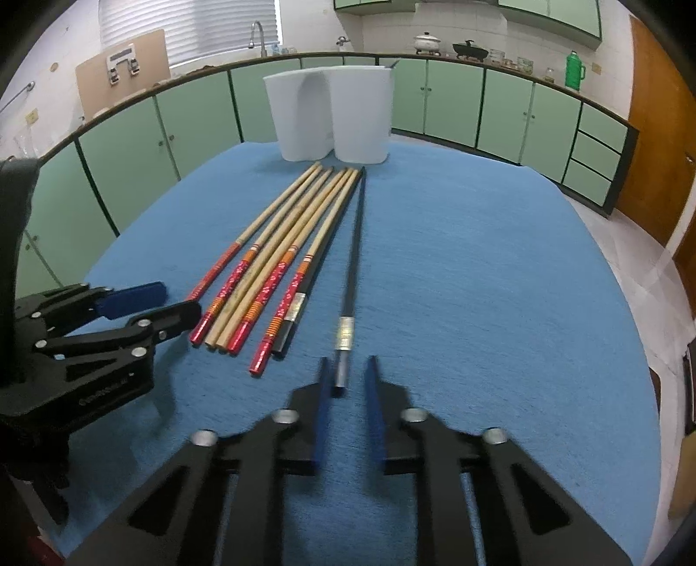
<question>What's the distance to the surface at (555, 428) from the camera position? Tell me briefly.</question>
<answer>Looks like 9.0 centimeters.</answer>
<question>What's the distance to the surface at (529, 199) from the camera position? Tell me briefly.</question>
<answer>Looks like 23.5 centimeters.</answer>
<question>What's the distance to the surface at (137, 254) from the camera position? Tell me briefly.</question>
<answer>Looks like 20.4 centimeters.</answer>
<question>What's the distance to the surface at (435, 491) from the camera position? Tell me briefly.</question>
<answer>Looks like 4.7 centimeters.</answer>
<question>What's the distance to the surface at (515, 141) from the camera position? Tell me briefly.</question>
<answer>Looks like 140.4 centimeters.</answer>
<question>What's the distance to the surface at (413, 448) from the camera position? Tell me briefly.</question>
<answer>Looks like 6.7 centimeters.</answer>
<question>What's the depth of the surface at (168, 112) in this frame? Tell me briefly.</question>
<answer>Roughly 84.7 centimeters.</answer>
